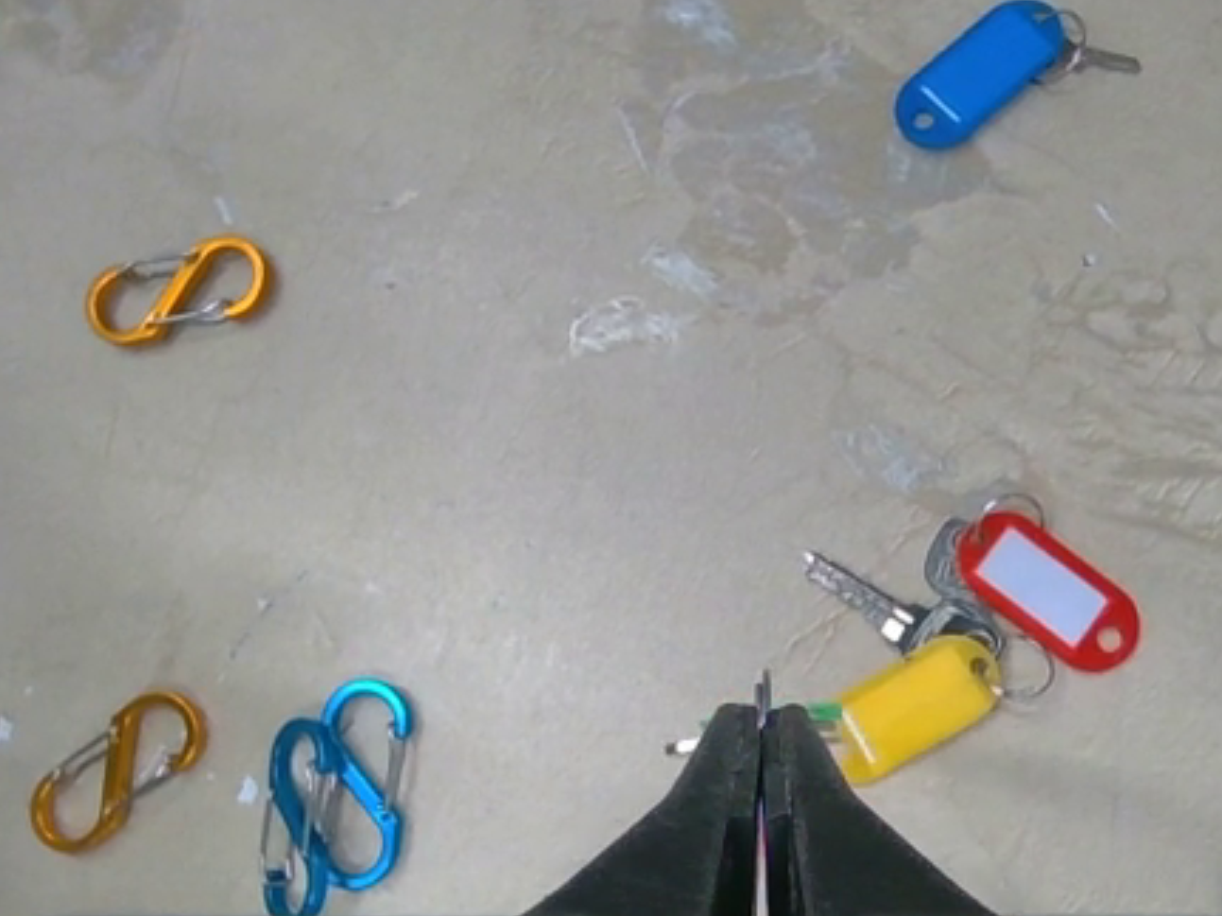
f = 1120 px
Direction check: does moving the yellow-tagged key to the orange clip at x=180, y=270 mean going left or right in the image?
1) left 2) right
1

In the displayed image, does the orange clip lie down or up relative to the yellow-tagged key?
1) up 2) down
1

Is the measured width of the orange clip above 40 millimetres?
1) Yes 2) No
2

